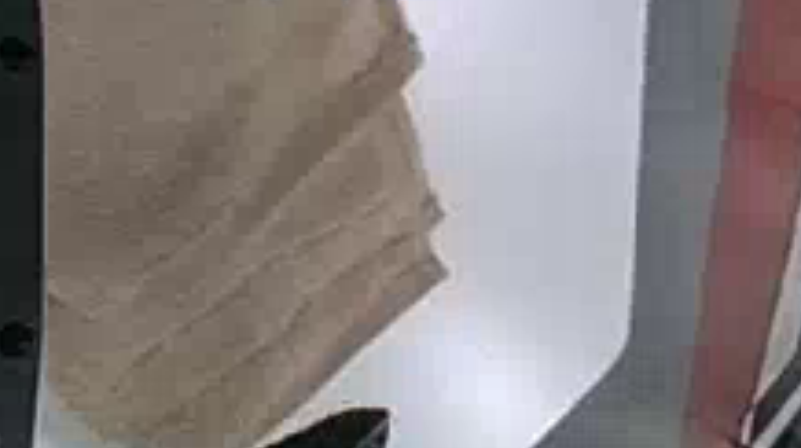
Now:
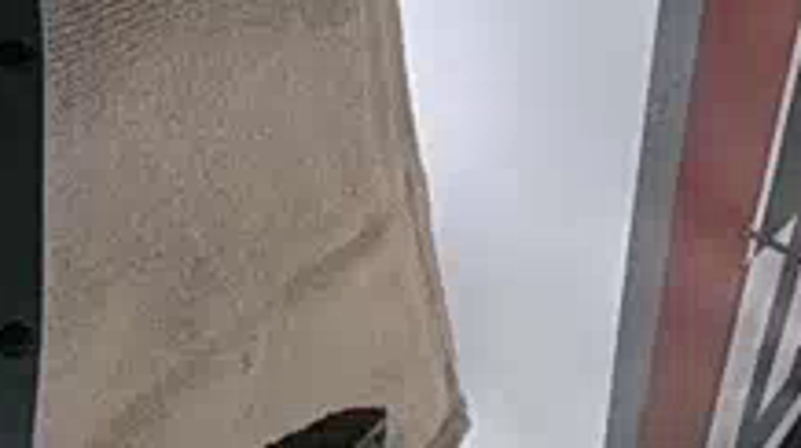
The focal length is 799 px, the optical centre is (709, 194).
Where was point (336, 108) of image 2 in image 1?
out of view
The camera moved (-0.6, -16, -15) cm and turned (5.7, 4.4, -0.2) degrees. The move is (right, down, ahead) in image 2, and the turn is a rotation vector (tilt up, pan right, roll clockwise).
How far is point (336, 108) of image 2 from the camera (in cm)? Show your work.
In image 1: out of view, so can't triangulate
Depth by eye ≈ 31.8 cm
